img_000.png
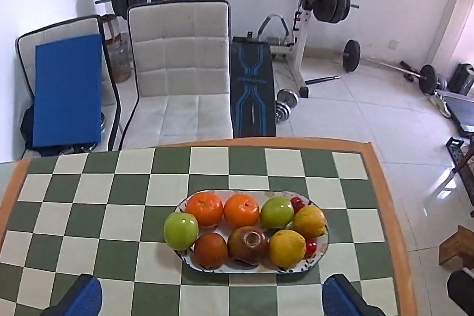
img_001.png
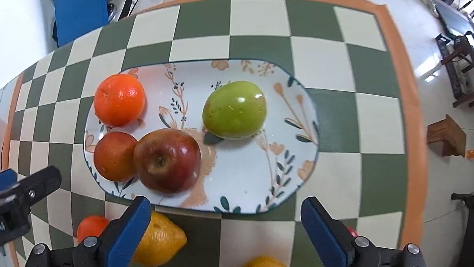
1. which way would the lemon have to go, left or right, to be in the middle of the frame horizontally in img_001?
Right
